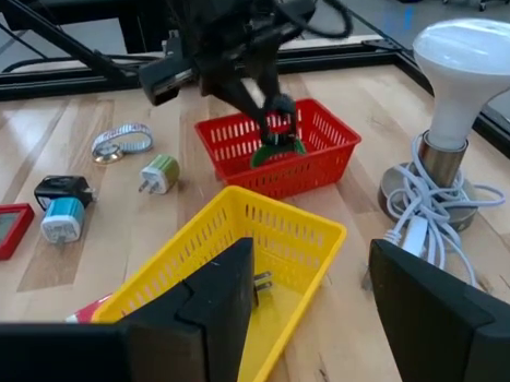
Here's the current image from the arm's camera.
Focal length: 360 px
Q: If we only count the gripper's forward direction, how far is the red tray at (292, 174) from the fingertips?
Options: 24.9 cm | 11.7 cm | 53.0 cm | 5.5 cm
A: 24.9 cm
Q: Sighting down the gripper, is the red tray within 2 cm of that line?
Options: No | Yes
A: No
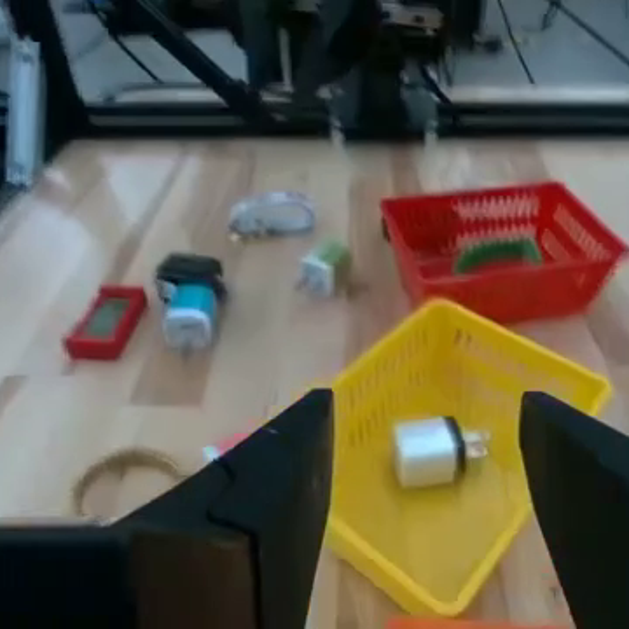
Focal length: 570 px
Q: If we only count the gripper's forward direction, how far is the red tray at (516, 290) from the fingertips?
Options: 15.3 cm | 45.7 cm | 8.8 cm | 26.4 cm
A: 26.4 cm
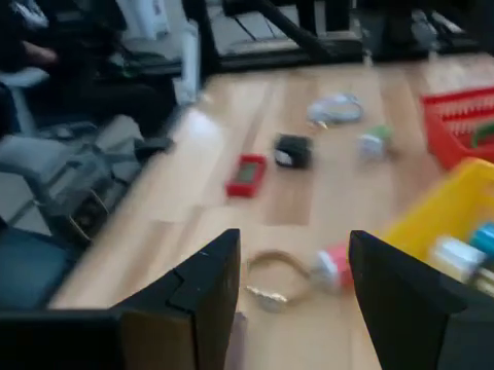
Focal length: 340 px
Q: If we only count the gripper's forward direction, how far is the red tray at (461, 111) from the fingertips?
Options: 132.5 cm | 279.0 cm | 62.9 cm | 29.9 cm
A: 29.9 cm
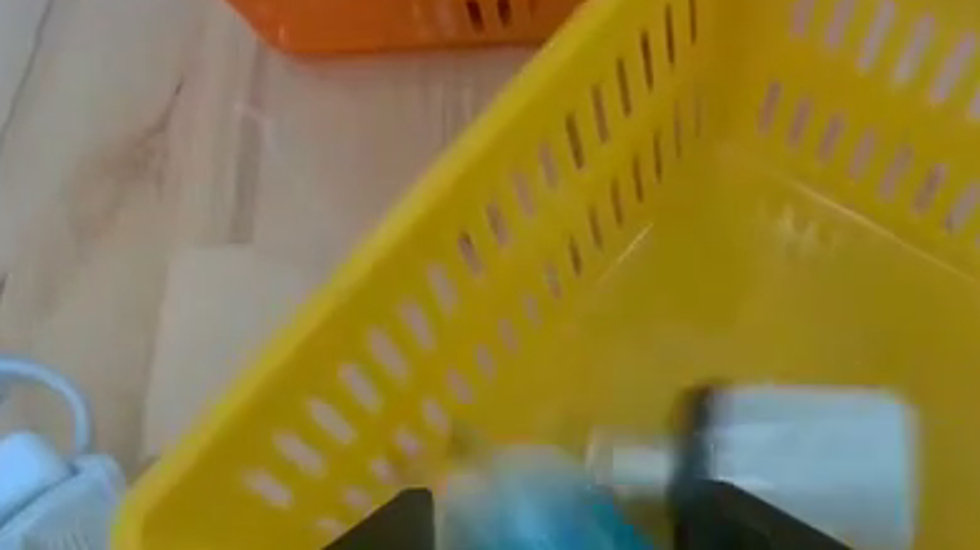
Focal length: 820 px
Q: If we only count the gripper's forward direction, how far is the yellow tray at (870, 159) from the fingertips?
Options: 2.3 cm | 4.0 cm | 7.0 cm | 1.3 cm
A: 7.0 cm
